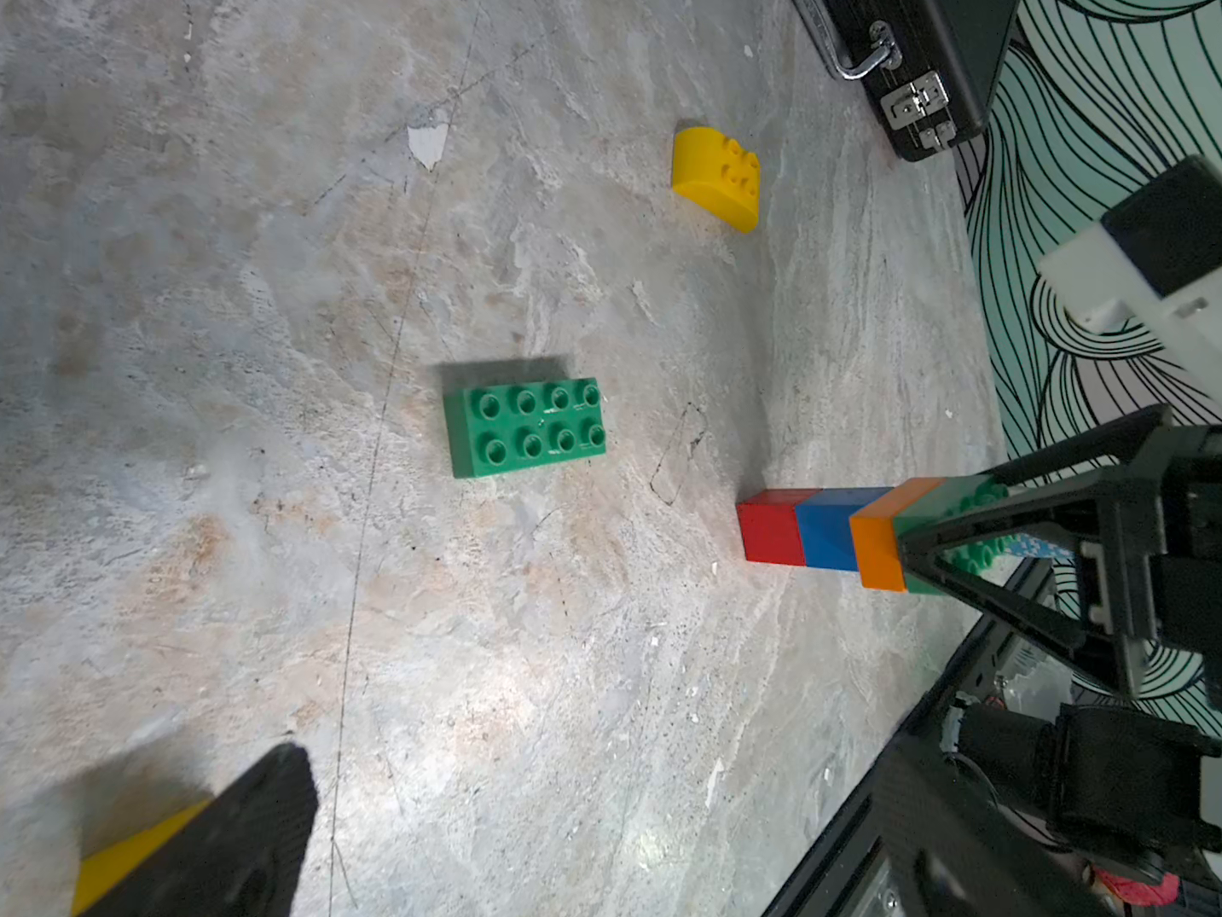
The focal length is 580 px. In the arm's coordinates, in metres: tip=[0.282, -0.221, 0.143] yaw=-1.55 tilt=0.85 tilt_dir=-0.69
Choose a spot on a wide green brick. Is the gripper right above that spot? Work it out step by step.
Wide green brick: at (511, 426)
Spot straight below the gripper: (366, 631)
Error right in the image: about 0.046 m
Error up in the image: about 0.070 m
Image right, in the arm's axes = (cos(yaw), sin(yaw)) = (cos(-1.55), sin(-1.55)) = (0.021, -1.000)
Image up, in the arm's axes = (-sin(yaw), cos(yaw)) = (1.000, 0.021)
Move = error right * image right + error up * image up = 0.046 * (0.021, -1.000) + 0.070 * (1.000, 0.021) = (0.071, -0.045) m
Goal = tip + move = (0.282, -0.221) + (0.071, -0.045) = (0.353, -0.266) m
Length of the move = sqrt(0.071^2 + (-0.045)^2) = 0.084 m
Lined up (within 0.02 m)? 0.084 >= 0.02, so no
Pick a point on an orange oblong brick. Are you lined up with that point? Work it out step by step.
Orange oblong brick: at (874, 521)
Spot straight below the gripper: (366, 631)
Error right in the image: about 0.199 m
Error up in the image: about 0.035 m
Image right, in the arm's axes = (cos(yaw), sin(yaw)) = (cos(-1.55), sin(-1.55)) = (0.021, -1.000)
Image up, in the arm's axes = (-sin(yaw), cos(yaw)) = (1.000, 0.021)
Move = error right * image right + error up * image up = 0.199 * (0.021, -1.000) + 0.035 * (1.000, 0.021) = (0.039, -0.198) m
Goal = tip + move = (0.282, -0.221) + (0.039, -0.198) = (0.321, -0.419) m
Length of the move = sqrt(0.039^2 + (-0.198)^2) = 0.202 m
Lined up (within 0.02 m)? 0.202 >= 0.02, so no
